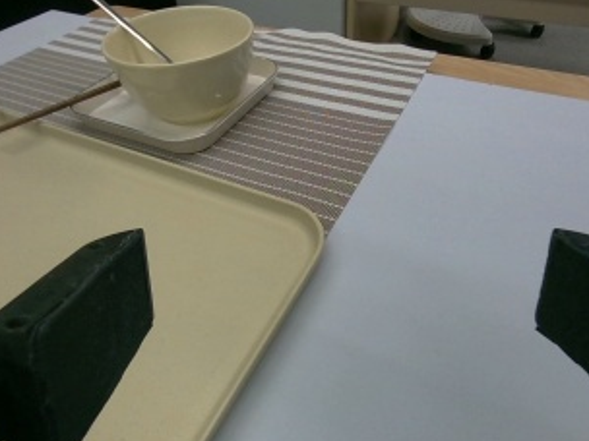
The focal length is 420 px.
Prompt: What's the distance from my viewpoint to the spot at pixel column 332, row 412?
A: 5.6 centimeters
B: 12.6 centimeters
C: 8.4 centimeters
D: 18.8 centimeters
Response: D

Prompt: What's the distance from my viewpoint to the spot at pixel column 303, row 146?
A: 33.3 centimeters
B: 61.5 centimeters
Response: A

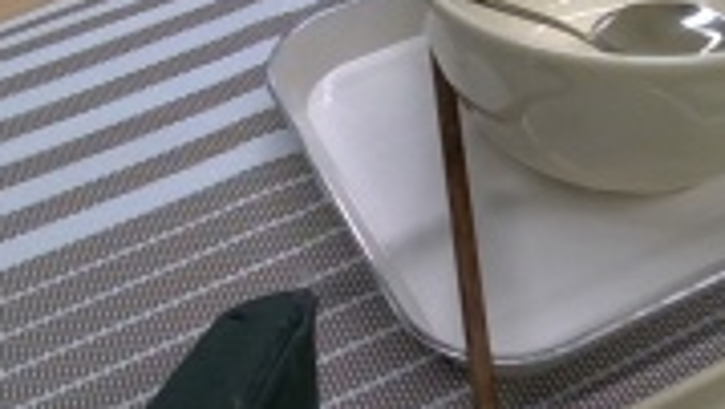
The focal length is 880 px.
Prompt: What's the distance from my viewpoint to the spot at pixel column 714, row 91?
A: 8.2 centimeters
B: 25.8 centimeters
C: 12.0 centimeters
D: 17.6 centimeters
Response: D

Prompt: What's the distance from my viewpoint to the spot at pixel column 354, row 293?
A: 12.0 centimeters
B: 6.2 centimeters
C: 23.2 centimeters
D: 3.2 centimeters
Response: C

